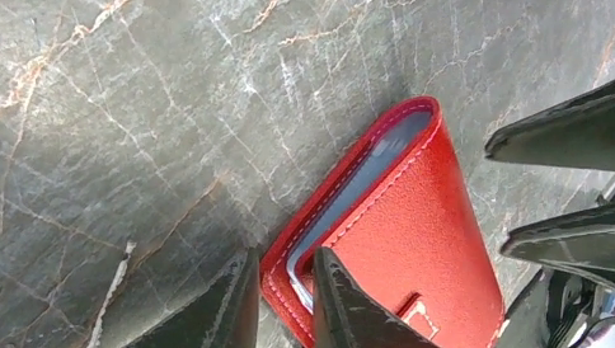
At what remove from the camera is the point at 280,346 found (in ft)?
0.56

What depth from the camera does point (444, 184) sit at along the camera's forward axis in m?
0.18

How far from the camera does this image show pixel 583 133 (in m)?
0.19

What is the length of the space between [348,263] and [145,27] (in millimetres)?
85

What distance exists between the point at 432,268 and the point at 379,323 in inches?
3.67

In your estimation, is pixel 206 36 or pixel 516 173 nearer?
pixel 206 36

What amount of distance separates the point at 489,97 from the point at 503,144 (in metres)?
0.04

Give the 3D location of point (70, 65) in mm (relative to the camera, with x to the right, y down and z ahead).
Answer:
(-45, -21, 104)

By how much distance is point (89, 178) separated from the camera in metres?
0.11

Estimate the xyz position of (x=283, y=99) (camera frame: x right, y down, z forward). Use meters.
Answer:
(-0.006, -0.020, 0.146)

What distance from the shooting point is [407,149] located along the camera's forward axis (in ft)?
0.54

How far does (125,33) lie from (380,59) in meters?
0.09

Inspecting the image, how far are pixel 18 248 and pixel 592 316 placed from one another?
1.313 ft

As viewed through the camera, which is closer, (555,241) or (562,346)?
(555,241)

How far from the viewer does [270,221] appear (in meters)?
0.15

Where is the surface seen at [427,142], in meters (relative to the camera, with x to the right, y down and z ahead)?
(0.035, -0.009, 0.165)

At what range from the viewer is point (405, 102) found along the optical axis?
17.4 cm

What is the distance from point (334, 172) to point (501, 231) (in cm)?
14.2

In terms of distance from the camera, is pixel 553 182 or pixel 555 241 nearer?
pixel 555 241

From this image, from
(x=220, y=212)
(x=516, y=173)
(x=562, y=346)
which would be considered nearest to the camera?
(x=220, y=212)

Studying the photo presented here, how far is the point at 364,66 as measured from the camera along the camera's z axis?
0.17 meters

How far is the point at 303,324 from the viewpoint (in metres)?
0.16

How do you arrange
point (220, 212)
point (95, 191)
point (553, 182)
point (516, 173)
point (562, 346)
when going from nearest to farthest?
point (95, 191)
point (220, 212)
point (516, 173)
point (553, 182)
point (562, 346)
